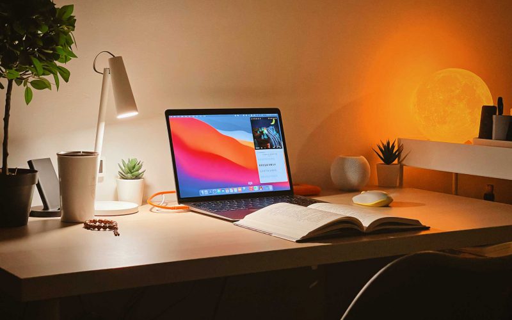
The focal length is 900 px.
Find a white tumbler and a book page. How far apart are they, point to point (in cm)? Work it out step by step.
White tumbler: at (77, 184), depth ≈ 177.8 cm
Book page: at (290, 219), depth ≈ 174.8 cm
Difference across the image ≈ 42.5 cm
Depth difference = 177.8 − 174.8 = 3.0 cm
Total distance = √(difference across the image² + depth difference²) = √(42.5² + 3.0²) = 42.6 cm
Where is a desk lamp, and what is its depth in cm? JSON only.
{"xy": [121, 111], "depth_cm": 187.7}
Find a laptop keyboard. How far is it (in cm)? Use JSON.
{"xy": [250, 203], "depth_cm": 199.5}
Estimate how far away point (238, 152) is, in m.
2.098
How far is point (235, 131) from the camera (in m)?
2.108
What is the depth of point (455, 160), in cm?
223.4
